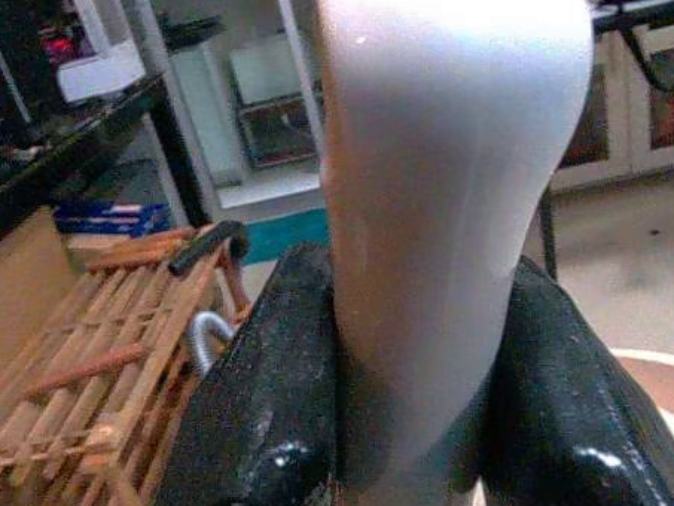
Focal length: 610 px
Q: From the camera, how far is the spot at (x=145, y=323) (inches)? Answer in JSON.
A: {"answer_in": 36.9}
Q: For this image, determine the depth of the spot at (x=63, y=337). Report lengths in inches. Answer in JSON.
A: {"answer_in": 37.9}
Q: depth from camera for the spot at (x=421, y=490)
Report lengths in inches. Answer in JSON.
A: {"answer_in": 3.0}
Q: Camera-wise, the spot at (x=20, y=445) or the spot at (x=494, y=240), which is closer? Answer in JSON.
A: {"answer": "spot at (x=494, y=240)"}
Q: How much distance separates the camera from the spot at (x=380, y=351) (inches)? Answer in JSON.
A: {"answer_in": 2.6}
